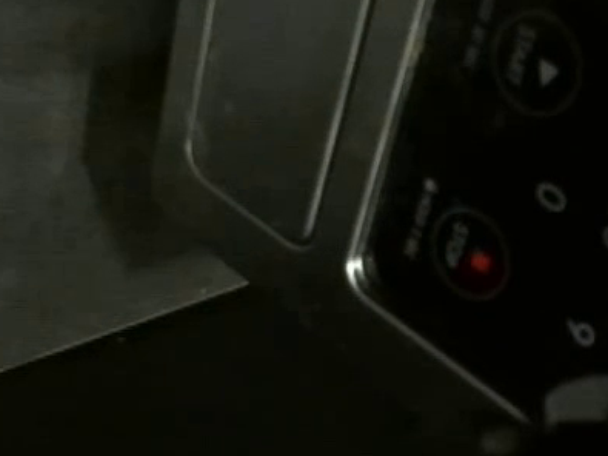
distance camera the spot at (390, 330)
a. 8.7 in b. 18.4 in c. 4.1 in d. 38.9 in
a. 8.7 in
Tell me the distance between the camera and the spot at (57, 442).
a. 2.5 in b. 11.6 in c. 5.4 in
b. 11.6 in
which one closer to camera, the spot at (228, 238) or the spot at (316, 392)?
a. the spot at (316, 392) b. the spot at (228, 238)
b. the spot at (228, 238)
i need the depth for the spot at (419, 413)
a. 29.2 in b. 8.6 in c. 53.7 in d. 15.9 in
b. 8.6 in
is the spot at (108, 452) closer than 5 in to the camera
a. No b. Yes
a. No
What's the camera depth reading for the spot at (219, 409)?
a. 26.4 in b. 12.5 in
b. 12.5 in
